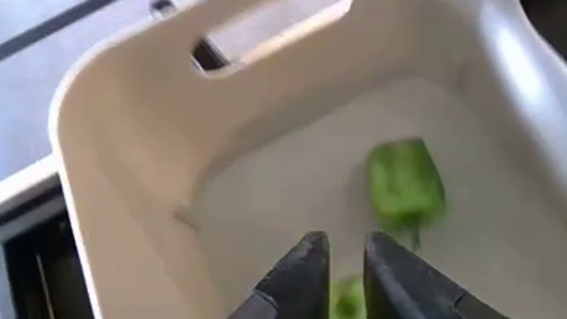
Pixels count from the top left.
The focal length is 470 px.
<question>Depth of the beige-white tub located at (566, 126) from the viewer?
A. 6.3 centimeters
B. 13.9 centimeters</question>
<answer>B. 13.9 centimeters</answer>
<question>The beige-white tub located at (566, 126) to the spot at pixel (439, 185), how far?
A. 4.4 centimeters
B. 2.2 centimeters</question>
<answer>A. 4.4 centimeters</answer>
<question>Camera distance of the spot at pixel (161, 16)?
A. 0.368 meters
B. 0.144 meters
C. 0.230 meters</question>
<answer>B. 0.144 meters</answer>
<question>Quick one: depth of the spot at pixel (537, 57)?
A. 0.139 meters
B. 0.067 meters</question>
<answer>A. 0.139 meters</answer>
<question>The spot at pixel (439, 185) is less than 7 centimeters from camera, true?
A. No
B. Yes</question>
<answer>A. No</answer>
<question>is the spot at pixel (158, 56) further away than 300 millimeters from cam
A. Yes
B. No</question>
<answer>B. No</answer>
